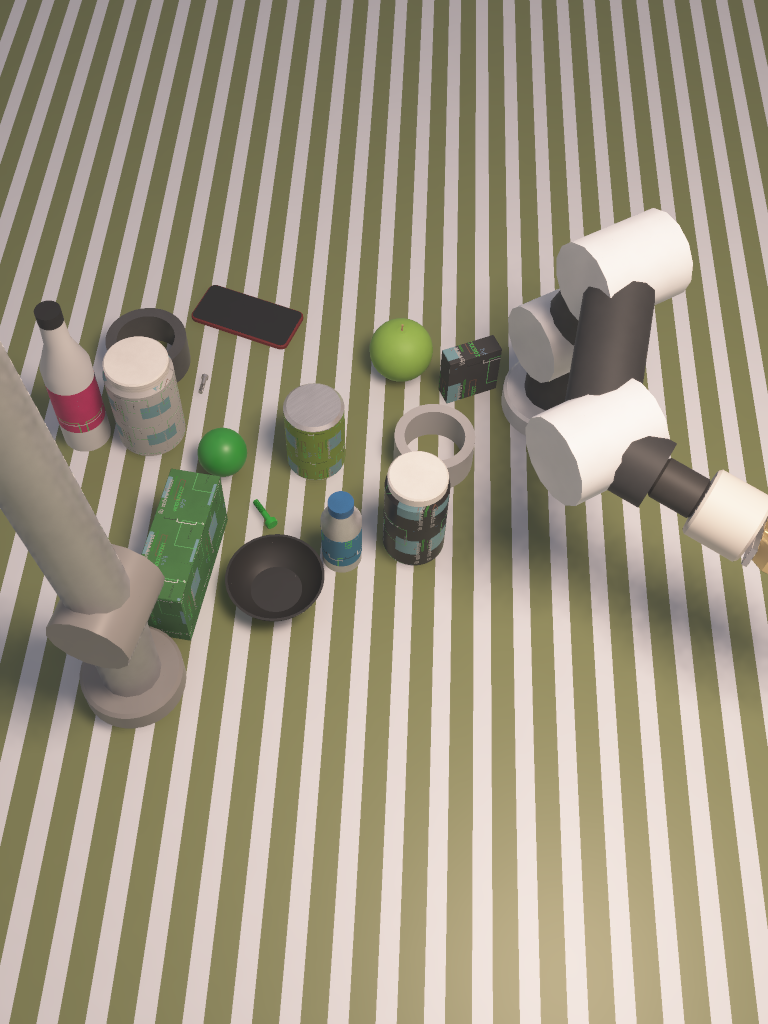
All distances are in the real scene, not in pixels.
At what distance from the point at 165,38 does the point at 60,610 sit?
1.216 metres

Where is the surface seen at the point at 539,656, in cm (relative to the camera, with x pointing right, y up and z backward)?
(18.0, -16.7, -133.5)

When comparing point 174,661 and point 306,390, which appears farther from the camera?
point 306,390

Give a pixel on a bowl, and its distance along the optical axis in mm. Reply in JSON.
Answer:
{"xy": [274, 577], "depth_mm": 1380}

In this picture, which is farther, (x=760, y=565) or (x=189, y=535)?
(x=189, y=535)

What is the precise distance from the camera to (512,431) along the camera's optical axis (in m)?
1.509

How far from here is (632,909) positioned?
3.880 ft

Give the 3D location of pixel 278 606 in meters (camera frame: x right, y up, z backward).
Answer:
(-0.124, -0.111, -1.359)

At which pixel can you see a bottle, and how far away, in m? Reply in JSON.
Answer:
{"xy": [70, 382], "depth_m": 1.364}

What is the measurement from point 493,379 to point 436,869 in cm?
64.3

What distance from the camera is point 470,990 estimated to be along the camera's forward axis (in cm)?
113.8

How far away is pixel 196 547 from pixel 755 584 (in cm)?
66.7

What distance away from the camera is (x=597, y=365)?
1162 mm

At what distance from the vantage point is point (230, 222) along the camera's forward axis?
1.707m

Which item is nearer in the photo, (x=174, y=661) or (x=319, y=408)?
(x=174, y=661)

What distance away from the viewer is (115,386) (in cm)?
136.7

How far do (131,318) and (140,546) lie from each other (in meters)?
0.331

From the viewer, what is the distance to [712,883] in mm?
1198

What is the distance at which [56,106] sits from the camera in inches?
72.44
